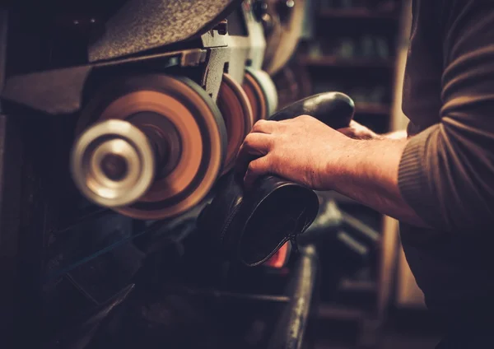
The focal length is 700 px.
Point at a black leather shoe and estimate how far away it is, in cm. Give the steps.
Position in the image: (268, 196)
Opposite edges: (226, 255), (342, 94)
Span in pixels = √((342 − 226)² + (255 − 94)²) = 198 px
Real span ≈ 26.7 cm
Depth = focal length × real span ÷ span in pixels = 700 × 26.7 ÷ 198 = 94.4 cm
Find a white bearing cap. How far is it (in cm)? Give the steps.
Position in the image: (113, 164)
Opposite edges: (105, 121), (120, 206)
Span in pixels = √((120 − 105)² + (206 − 121)²) = 86 px
Real span ≈ 9.3 cm
Depth = focal length × real span ÷ span in pixels = 700 × 9.3 ÷ 86 = 75.7 cm
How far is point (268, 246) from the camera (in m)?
0.932
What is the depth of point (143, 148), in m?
0.744
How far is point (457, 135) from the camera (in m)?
0.773
